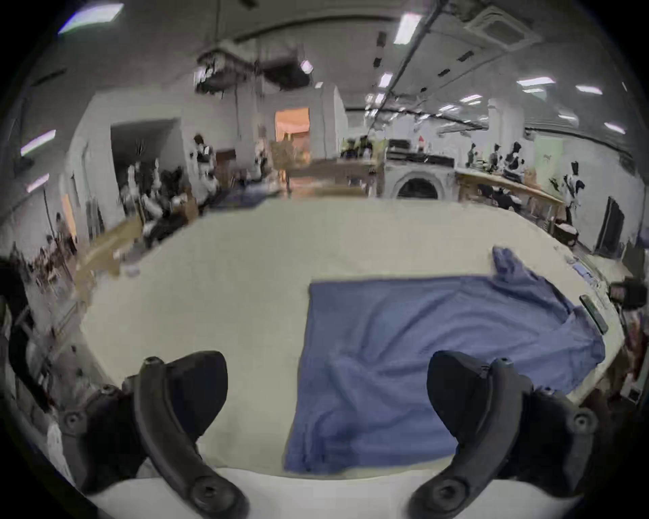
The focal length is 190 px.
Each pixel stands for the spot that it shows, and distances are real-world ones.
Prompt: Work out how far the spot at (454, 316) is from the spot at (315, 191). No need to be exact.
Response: 1806 mm

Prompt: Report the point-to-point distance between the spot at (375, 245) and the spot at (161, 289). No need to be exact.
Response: 596 mm

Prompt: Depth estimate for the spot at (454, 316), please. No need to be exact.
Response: 279 mm

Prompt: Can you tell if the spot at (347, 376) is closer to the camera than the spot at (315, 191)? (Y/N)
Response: Y

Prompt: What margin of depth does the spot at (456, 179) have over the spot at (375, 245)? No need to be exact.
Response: 719 mm

